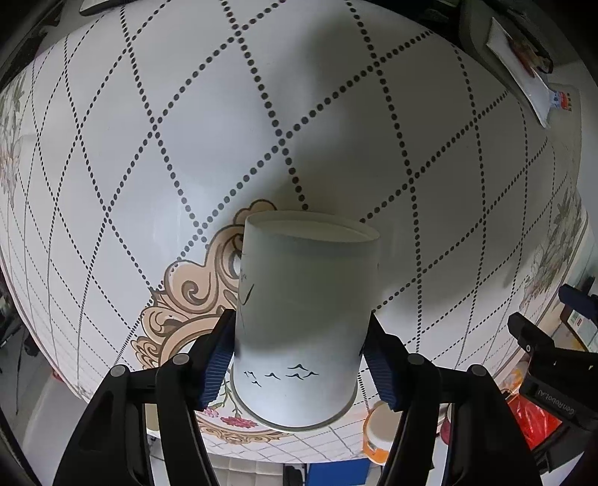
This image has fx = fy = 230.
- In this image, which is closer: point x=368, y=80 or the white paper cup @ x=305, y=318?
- The white paper cup @ x=305, y=318
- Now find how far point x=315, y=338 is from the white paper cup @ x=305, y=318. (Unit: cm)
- 0.9 centimeters
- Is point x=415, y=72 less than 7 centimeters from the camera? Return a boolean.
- False
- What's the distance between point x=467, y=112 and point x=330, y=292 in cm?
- 17.2 centimeters
